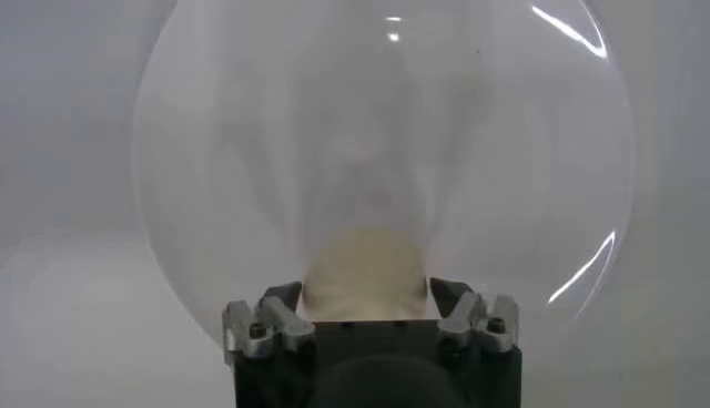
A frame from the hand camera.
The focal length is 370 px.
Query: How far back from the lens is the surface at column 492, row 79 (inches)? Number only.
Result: 9.8
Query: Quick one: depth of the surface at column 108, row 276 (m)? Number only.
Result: 0.239
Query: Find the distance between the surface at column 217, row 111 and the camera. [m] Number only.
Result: 0.231
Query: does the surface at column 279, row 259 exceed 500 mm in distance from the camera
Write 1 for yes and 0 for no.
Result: 0
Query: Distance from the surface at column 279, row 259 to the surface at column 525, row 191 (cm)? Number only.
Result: 17.5
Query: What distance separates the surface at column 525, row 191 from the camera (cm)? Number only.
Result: 25.3
